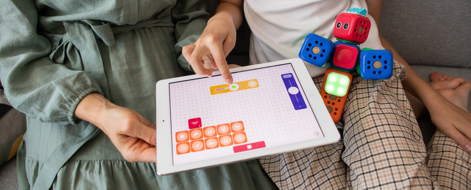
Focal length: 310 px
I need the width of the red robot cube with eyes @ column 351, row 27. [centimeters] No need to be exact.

4

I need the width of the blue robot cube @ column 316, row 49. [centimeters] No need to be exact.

5

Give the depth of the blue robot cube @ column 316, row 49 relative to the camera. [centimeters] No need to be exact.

46

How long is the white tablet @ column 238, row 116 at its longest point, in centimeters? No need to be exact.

22

